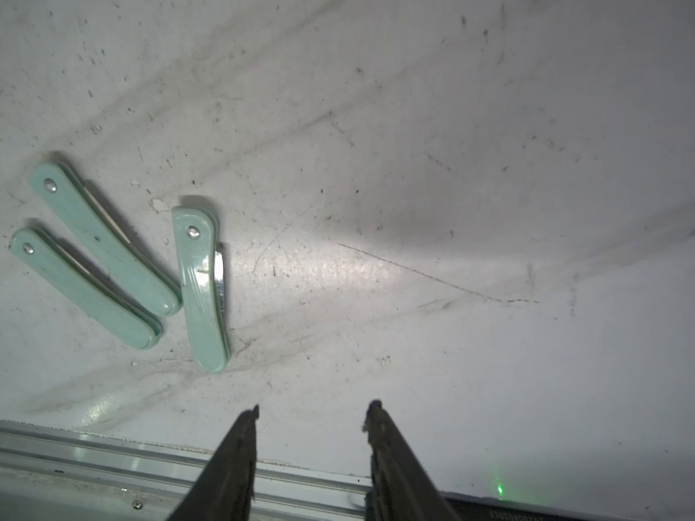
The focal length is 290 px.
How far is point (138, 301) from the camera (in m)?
0.169
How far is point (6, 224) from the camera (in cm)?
17.3
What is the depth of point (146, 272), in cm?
16.2
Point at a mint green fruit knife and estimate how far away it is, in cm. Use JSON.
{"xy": [53, 181], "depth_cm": 14.8}
